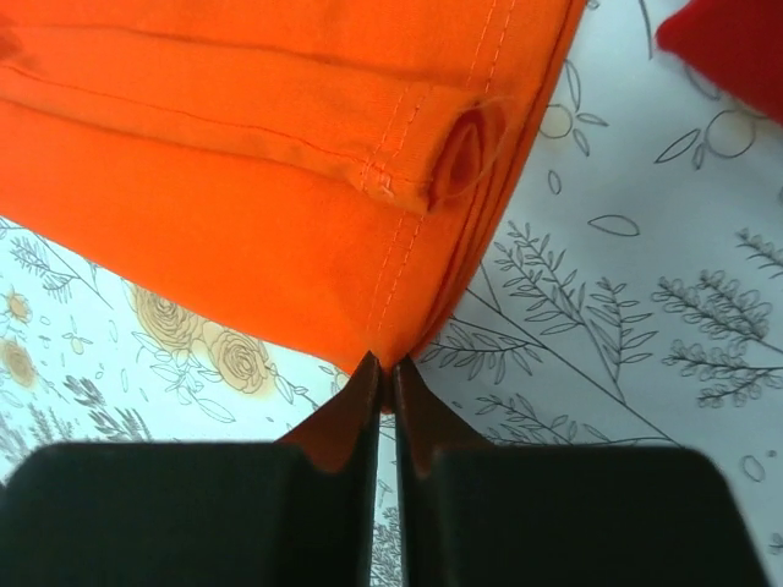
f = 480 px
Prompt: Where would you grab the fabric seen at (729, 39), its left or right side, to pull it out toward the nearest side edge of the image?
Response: Right.

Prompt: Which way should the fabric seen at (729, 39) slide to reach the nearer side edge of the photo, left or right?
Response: Right.

